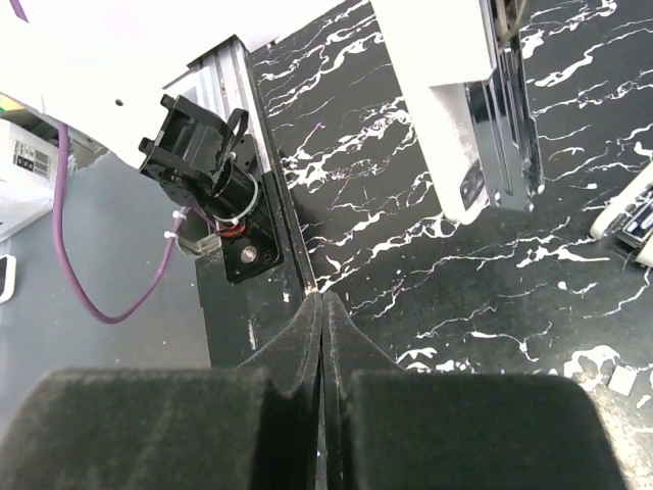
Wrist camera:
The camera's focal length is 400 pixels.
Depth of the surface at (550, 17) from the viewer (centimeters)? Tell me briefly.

About 40.9 cm from the camera.

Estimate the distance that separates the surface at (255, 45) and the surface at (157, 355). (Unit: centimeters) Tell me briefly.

approx 47.3 cm

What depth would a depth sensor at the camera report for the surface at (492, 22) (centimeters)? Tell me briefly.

9.6 cm or so.

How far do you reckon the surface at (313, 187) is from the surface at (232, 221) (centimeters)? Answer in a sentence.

The distance is about 10.1 cm.

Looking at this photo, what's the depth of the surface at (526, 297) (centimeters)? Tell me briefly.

Approximately 31.9 cm.

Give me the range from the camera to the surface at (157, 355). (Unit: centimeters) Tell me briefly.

About 45.6 cm from the camera.

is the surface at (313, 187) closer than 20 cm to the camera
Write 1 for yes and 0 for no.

0

